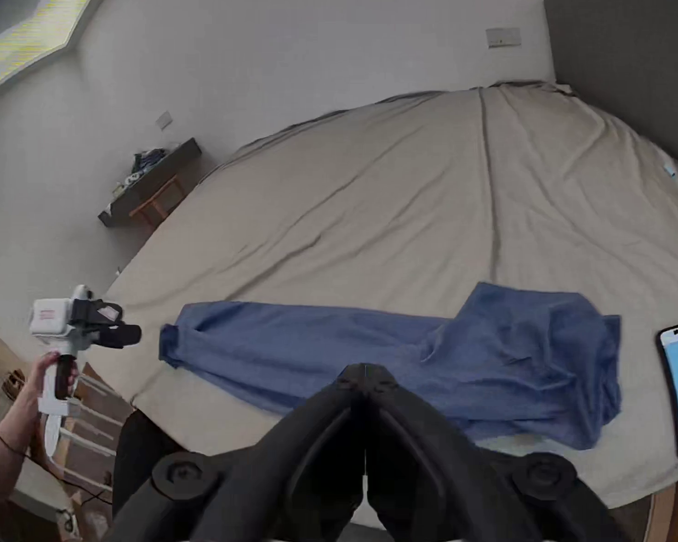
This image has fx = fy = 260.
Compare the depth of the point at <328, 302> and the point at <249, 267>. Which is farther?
the point at <249, 267>
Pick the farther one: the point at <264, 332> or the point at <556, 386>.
the point at <264, 332>
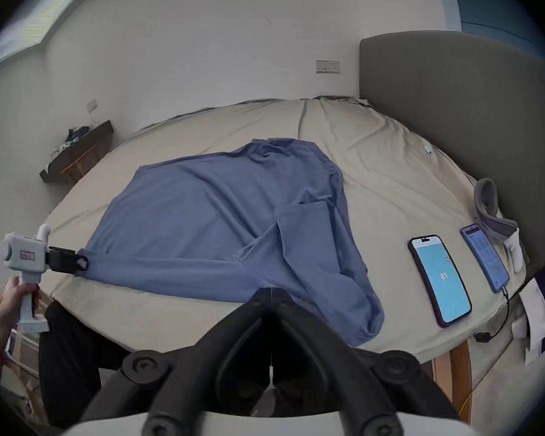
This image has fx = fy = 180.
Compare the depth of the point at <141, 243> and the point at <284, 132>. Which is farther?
the point at <284, 132>
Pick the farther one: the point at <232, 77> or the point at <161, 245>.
the point at <232, 77>
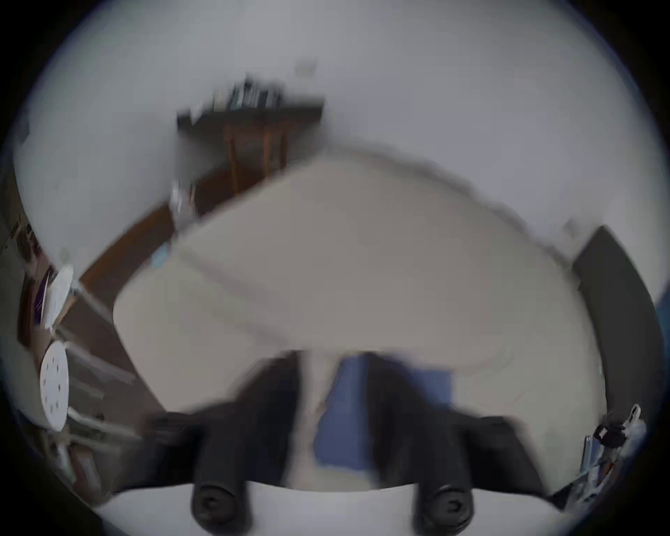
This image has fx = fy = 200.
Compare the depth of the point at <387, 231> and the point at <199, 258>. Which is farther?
the point at <387, 231>
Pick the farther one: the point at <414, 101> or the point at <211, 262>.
the point at <414, 101>
